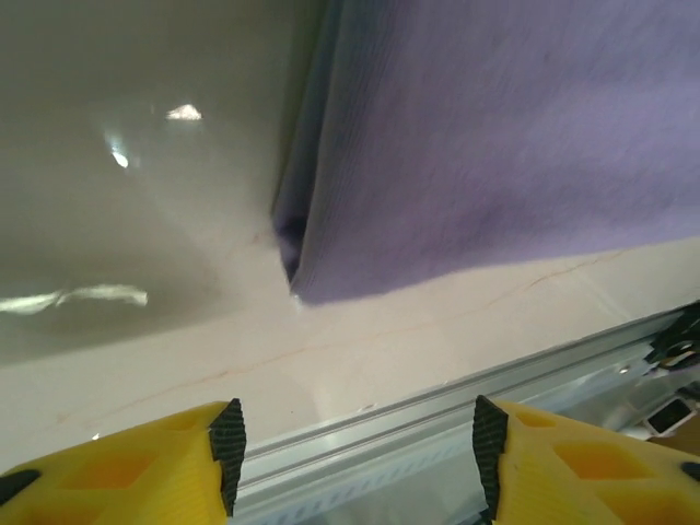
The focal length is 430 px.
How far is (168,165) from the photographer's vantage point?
0.235ft

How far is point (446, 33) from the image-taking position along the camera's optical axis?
0.069 m

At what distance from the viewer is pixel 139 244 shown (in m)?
0.081

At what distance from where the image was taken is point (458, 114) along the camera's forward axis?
3.19 inches

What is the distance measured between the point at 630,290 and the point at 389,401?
14.3 centimetres

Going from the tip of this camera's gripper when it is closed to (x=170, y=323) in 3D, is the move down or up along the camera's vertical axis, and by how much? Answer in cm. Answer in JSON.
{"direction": "up", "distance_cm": 2.1}

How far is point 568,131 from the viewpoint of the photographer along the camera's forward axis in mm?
98

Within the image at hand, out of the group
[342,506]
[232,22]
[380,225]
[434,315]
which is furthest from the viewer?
[342,506]

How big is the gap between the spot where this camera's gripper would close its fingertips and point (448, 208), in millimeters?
51

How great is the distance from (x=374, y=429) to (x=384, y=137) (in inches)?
6.61

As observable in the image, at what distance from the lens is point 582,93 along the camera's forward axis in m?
0.092

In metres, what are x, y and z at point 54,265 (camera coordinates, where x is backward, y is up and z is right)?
(-0.076, -0.001, -0.053)

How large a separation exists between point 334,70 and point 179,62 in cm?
2.3

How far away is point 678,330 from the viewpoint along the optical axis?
13.28 inches

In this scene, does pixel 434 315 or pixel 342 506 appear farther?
pixel 342 506

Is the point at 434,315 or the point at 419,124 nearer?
the point at 419,124

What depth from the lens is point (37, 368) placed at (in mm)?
92

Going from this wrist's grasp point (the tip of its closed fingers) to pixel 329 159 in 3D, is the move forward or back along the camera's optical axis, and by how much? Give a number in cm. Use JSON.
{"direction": "back", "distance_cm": 1.9}

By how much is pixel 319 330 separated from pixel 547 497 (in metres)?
0.078

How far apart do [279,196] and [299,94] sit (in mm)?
21

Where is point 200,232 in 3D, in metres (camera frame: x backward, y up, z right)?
(-0.084, 0.006, -0.029)

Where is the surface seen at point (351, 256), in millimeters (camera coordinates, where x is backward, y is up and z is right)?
(-92, 1, 0)

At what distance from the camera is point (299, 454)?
19.1 cm

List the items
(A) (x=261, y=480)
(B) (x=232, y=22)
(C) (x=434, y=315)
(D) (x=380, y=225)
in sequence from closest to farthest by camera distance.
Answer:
(B) (x=232, y=22) < (D) (x=380, y=225) < (C) (x=434, y=315) < (A) (x=261, y=480)

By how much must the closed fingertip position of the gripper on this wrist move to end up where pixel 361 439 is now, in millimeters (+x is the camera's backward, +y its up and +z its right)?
(-117, -52, 4)

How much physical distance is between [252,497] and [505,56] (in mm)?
210

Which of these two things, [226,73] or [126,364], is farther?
[126,364]
